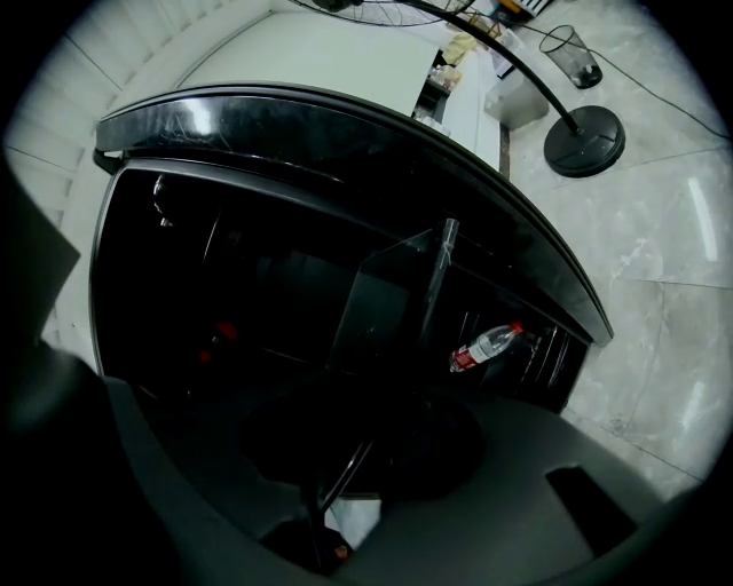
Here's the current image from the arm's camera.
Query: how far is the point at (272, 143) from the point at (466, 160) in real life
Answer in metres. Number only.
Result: 0.114
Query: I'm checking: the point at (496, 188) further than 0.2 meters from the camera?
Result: no
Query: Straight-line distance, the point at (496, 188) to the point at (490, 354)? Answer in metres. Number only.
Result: 0.432
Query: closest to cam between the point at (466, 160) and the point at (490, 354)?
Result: point at (466, 160)
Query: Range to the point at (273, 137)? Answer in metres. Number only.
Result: 0.073
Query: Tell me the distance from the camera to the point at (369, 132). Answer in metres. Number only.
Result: 0.070
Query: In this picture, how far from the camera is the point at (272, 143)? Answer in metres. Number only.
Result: 0.077
